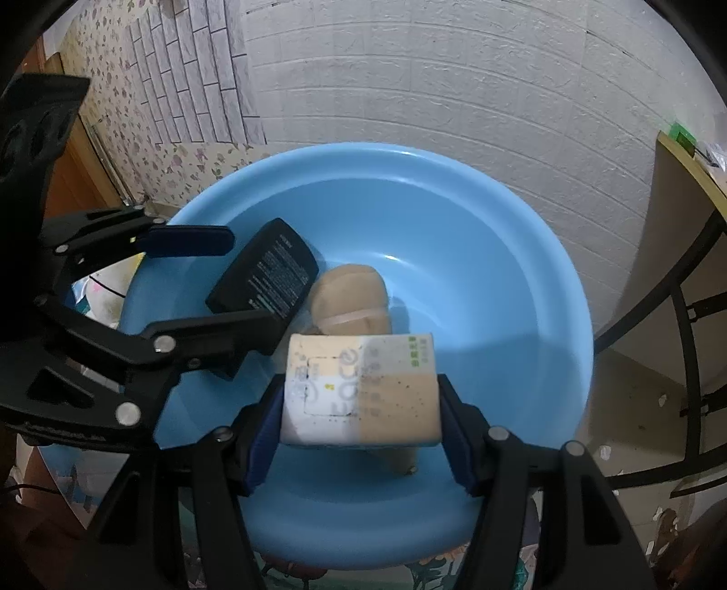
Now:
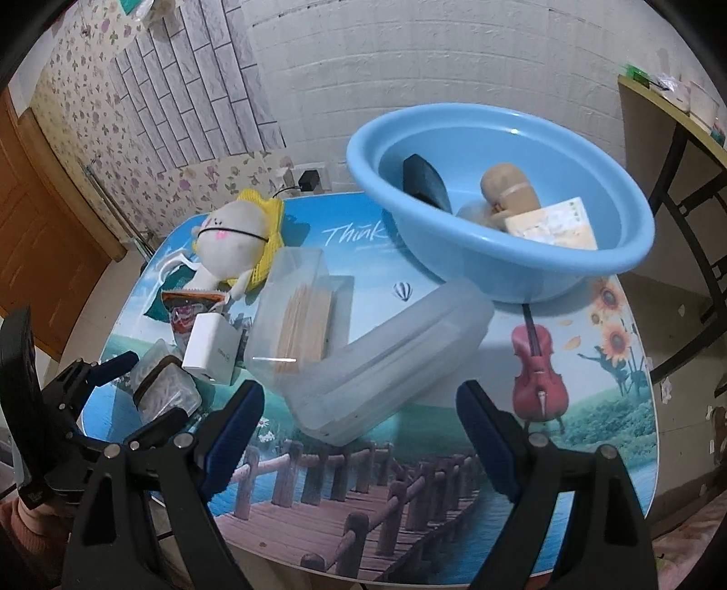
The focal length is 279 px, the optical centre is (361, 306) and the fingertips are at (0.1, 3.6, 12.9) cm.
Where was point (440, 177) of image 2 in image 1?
[306, 253]
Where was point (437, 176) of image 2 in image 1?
[297, 252]
